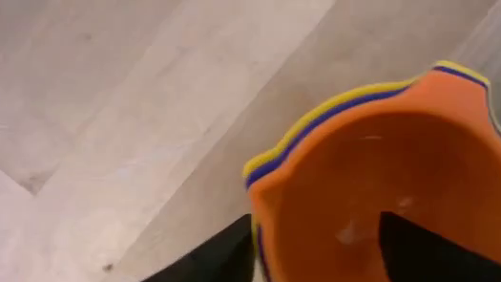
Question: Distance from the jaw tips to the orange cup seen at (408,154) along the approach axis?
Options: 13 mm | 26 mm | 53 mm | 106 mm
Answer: 13 mm

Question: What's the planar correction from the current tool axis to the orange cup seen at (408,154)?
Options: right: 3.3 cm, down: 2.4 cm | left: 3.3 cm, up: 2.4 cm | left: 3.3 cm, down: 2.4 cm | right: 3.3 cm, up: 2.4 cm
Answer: right: 3.3 cm, up: 2.4 cm

